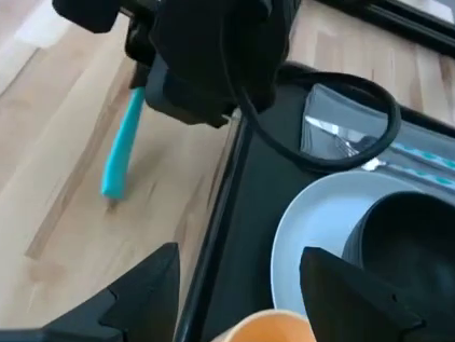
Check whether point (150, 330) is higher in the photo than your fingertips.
no
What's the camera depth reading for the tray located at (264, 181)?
37.4 centimetres
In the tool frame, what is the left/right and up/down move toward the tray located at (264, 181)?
right: 4.9 centimetres, then down: 5.6 centimetres
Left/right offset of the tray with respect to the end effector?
right: 4.9 centimetres
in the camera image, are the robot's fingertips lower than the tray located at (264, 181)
yes
